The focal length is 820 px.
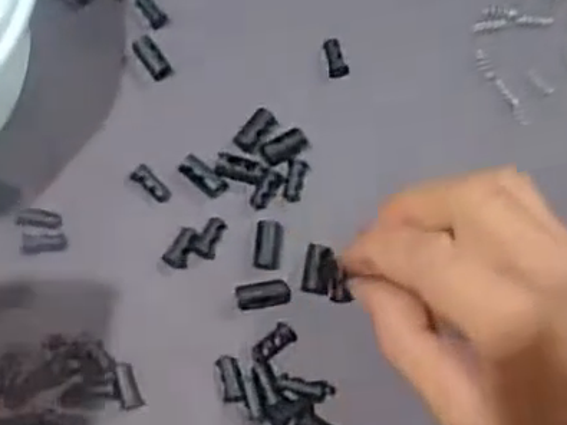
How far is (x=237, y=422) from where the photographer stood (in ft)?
1.007

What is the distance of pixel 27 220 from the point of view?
312 mm

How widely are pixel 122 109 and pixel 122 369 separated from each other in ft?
0.353

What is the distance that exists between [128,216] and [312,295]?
7.8cm

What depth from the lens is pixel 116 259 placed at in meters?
0.315

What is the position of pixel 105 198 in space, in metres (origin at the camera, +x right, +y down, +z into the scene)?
(-0.071, -0.005, 0.323)

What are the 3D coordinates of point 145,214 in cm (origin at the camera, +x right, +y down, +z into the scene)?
(-5.5, 0.1, 32.3)

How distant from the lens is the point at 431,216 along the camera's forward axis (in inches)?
11.26

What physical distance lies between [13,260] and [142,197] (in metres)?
0.057

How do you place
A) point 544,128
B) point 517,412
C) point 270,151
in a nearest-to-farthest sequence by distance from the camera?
1. point 517,412
2. point 270,151
3. point 544,128

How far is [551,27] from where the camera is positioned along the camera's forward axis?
0.377 meters

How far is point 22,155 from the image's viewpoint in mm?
321

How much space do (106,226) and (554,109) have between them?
19.6 cm

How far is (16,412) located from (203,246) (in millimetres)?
94

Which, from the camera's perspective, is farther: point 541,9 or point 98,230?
point 541,9

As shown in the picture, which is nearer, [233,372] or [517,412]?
[517,412]

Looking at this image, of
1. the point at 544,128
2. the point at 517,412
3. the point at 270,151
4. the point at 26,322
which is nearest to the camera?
the point at 517,412

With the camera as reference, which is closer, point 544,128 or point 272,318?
point 272,318

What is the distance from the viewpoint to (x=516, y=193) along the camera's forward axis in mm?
286

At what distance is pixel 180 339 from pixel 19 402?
64 mm

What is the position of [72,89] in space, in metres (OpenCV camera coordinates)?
(-0.088, -0.052, 0.336)

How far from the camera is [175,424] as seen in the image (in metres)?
0.305

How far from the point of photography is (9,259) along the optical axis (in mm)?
306
